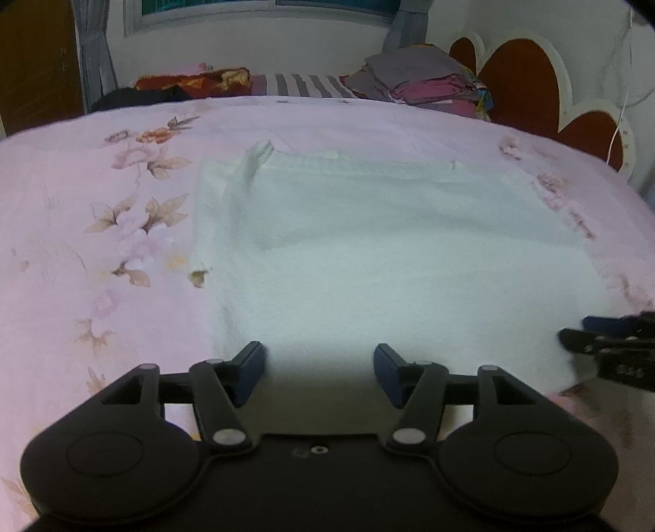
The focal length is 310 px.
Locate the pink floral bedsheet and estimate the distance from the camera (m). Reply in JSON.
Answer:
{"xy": [82, 245], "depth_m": 0.201}

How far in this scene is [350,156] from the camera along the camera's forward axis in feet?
1.055

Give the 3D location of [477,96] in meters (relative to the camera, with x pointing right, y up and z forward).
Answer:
(0.769, 0.881, 1.144)

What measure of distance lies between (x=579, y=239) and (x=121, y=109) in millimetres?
748

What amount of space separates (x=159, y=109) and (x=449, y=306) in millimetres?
488

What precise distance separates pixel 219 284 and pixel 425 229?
0.174 metres

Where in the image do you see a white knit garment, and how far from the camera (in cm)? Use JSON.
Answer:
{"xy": [389, 262], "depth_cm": 22.0}

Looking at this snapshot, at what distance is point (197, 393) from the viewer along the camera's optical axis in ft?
0.264

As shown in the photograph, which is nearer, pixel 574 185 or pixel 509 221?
pixel 509 221

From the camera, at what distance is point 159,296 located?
182mm

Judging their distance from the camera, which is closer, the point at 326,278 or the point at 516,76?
the point at 326,278

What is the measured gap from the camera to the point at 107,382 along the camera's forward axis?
0.138m

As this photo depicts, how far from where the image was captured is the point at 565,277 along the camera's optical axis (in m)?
0.239

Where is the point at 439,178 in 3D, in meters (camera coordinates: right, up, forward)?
(0.136, 0.113, 0.318)

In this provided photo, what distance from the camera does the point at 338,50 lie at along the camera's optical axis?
1484 mm

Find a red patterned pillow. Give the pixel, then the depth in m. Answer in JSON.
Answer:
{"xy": [192, 80], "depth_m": 1.092}

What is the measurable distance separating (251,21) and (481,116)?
1.382m

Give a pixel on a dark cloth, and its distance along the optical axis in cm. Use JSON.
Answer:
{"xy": [138, 95], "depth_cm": 80.6}

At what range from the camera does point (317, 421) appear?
5.64 inches

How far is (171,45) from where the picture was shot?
1.235 meters

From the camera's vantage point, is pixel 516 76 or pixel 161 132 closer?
pixel 161 132
